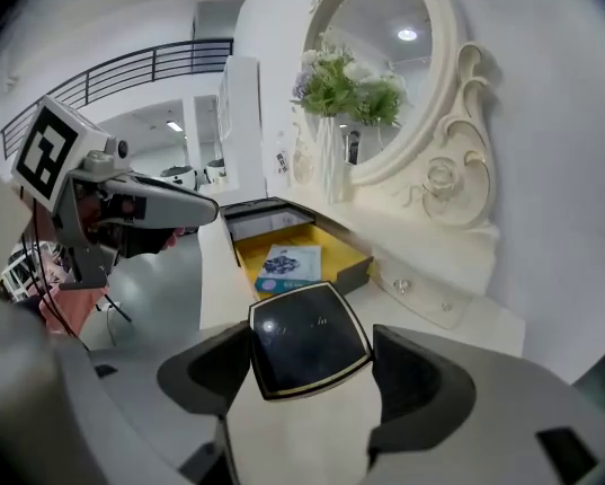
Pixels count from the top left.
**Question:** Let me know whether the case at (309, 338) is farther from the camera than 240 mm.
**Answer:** no

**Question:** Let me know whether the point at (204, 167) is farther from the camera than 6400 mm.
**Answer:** no

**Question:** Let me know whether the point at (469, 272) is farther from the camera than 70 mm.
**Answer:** yes

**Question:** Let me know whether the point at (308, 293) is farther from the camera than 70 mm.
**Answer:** yes

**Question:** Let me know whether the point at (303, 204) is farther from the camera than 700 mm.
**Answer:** no

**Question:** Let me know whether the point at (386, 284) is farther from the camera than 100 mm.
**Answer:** yes

